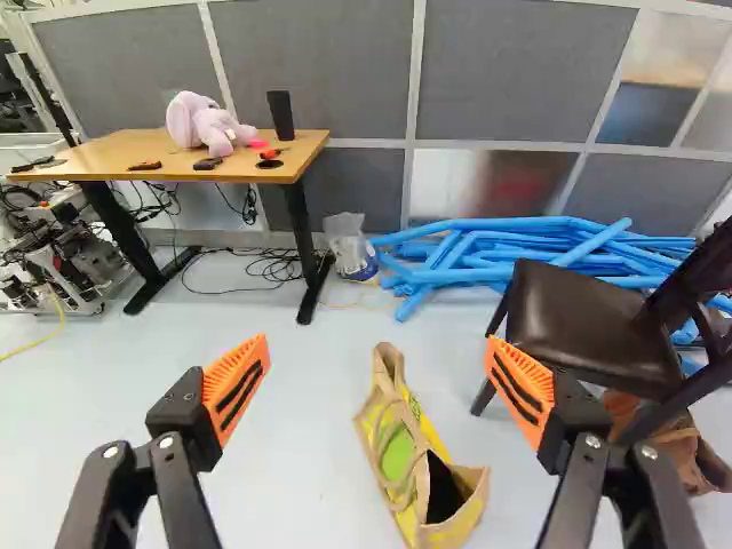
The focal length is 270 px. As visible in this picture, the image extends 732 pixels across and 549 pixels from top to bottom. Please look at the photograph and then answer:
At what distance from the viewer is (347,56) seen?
1063 mm

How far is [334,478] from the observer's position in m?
0.83

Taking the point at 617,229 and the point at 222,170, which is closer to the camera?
the point at 222,170

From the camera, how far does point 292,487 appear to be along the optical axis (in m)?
0.81

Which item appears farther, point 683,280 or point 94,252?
point 94,252

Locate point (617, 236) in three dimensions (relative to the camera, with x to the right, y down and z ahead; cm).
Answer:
(123.9, -26.0, 138.9)

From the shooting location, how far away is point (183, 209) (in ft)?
5.19

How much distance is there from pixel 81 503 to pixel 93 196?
1499 millimetres

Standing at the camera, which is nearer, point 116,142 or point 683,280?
point 683,280

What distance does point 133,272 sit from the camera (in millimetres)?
1536

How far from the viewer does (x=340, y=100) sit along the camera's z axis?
1.16 m

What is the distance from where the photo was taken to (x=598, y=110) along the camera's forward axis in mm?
1159

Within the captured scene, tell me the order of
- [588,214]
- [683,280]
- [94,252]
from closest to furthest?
[683,280] < [94,252] < [588,214]

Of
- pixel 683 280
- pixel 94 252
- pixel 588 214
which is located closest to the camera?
pixel 683 280

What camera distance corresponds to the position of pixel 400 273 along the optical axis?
1312mm

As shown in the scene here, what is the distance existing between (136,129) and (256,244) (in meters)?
0.76

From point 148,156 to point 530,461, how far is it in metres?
1.63

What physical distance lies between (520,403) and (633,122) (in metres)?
1.69

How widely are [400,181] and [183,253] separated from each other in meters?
1.37

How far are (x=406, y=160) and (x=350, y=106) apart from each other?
1.126ft

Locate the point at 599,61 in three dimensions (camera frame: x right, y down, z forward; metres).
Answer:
(0.886, -0.897, 1.045)

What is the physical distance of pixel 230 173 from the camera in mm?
794

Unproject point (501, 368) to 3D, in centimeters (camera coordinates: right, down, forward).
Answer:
(7.3, 4.8, 16.0)
